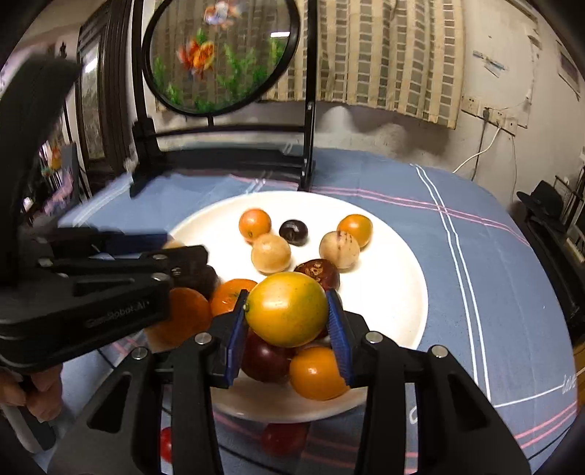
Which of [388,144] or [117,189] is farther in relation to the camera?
[388,144]

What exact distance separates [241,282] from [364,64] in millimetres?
859

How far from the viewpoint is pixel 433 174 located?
0.398m

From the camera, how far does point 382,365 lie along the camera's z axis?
61mm

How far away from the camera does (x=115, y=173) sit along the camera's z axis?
109.6 cm

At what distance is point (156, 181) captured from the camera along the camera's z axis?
1.337ft

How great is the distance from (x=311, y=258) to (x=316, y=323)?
0.137m

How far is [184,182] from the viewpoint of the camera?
0.385m

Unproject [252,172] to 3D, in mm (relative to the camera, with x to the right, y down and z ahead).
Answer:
(-70, -128, 416)

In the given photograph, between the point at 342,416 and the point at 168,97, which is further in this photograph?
the point at 168,97

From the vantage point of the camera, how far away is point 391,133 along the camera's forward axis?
2.660 feet

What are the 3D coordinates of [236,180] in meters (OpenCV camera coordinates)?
(-0.095, -0.104, 0.387)

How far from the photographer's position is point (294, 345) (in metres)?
0.098

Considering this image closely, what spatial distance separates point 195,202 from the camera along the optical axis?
12.79 inches

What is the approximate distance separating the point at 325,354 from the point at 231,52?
15.65 inches

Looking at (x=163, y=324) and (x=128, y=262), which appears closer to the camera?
(x=128, y=262)

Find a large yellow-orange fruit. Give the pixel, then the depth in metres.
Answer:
(287, 309), 0.094 metres

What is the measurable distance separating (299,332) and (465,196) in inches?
16.83
